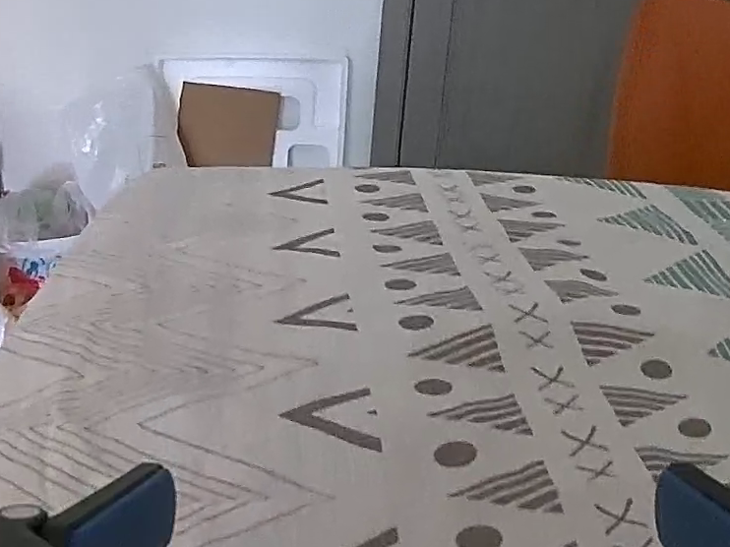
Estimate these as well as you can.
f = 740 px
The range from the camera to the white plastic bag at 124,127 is 1512 millimetres.
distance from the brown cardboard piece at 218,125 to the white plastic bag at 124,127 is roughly 245 millimetres
